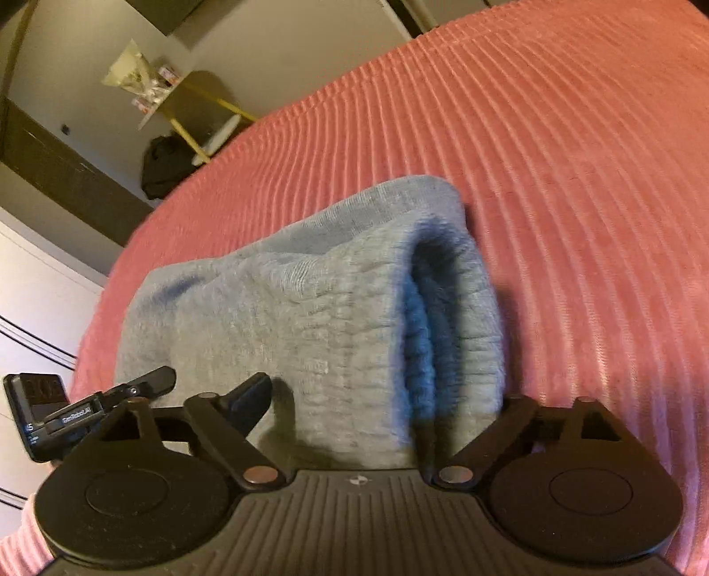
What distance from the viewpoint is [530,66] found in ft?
0.609

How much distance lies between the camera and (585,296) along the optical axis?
116mm

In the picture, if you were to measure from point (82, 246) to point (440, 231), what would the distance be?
3269mm

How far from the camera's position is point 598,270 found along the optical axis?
11.6 cm

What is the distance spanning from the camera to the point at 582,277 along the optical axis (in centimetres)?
12.0

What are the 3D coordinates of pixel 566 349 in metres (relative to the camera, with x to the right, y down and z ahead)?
(0.082, 0.019, 0.113)

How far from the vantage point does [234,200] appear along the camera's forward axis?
1.142 ft

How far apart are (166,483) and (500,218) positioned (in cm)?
16.9

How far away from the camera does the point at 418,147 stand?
0.696 feet

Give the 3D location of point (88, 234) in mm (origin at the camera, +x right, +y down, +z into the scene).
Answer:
(-2540, -635, 2269)

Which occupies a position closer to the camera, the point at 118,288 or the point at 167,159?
the point at 118,288

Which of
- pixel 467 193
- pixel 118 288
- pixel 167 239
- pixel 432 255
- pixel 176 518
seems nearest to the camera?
pixel 176 518

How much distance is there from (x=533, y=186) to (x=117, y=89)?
241.3cm

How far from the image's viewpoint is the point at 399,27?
1.002m

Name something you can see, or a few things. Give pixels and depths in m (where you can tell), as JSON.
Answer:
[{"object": "yellow-legged stand", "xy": [184, 131], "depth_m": 1.341}, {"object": "bedspread", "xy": [575, 155], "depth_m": 0.142}, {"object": "pants", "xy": [310, 310]}, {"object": "dark bag", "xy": [164, 164], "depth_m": 1.582}]

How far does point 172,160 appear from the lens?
62.53 inches

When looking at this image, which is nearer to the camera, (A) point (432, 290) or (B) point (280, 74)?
(A) point (432, 290)

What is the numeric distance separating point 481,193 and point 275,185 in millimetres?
207
